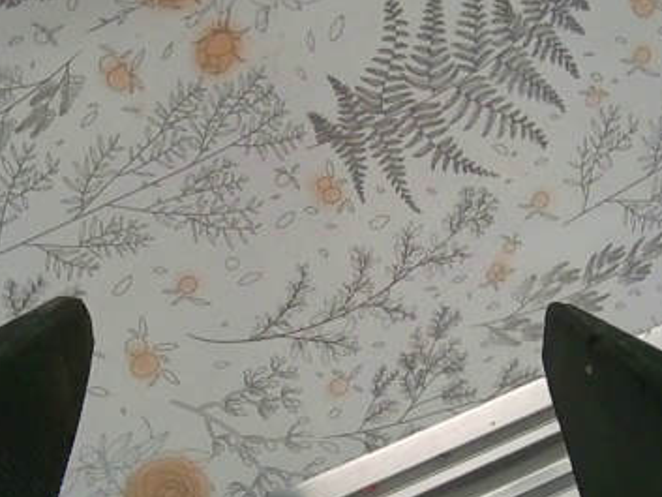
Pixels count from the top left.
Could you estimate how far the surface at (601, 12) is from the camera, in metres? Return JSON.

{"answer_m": 0.361}

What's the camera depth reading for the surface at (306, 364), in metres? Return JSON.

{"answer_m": 0.359}

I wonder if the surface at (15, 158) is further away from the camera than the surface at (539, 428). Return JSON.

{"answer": false}

